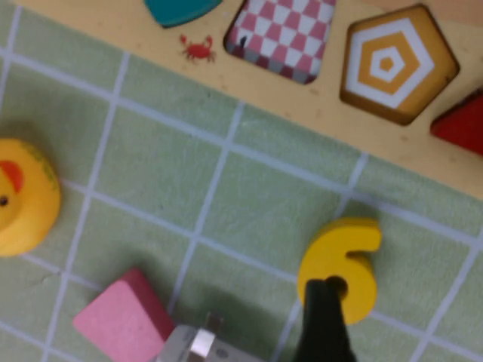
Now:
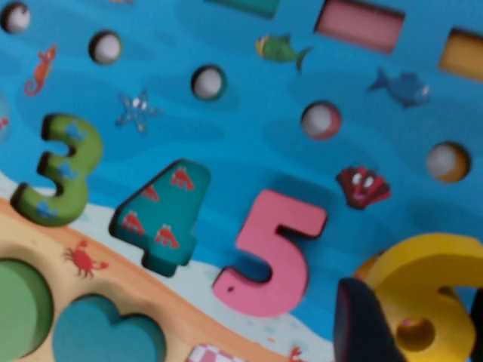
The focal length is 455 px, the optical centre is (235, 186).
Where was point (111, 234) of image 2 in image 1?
out of view
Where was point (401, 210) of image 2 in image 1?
out of view
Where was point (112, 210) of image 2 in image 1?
out of view
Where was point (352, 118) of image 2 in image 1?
out of view
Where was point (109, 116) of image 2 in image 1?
out of view
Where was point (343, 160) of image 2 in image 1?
out of view
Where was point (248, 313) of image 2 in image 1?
out of view
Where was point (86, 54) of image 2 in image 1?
out of view
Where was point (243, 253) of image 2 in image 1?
out of view
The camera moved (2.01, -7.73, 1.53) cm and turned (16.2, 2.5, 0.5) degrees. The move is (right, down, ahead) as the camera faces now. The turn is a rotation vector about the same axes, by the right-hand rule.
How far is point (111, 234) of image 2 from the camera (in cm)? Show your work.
Same point in image 1: out of view, so can't triangulate
Depth by eye ≈ 16.3 cm
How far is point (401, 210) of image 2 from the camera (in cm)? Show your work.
Same point in image 1: out of view, so can't triangulate
Depth by eye ≈ 14.7 cm
